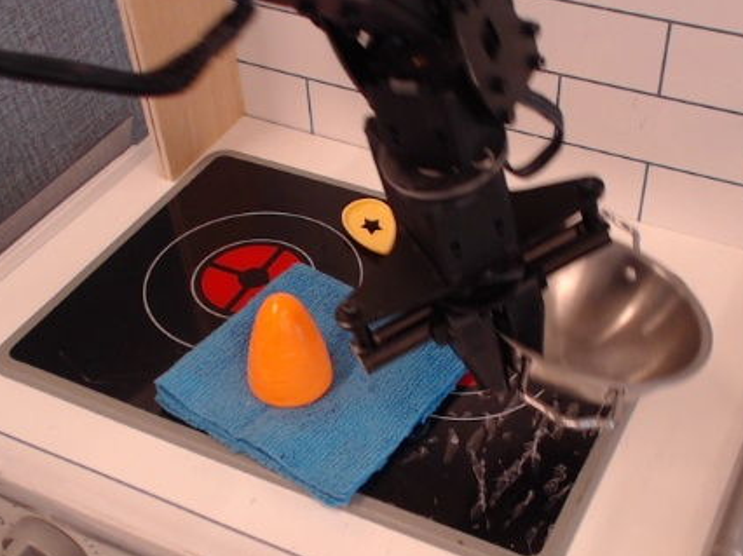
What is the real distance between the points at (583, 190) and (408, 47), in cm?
9.1
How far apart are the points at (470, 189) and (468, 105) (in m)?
0.025
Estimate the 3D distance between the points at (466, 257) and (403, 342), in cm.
4.1
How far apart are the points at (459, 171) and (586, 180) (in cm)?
7.0
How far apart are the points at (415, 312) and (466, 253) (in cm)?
3.6
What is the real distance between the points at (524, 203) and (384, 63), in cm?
8.6
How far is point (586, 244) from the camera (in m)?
0.384
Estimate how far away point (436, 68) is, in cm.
29.7
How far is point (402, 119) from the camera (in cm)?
31.0
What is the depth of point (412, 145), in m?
0.318
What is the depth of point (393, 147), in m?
0.322
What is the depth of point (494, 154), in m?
0.321
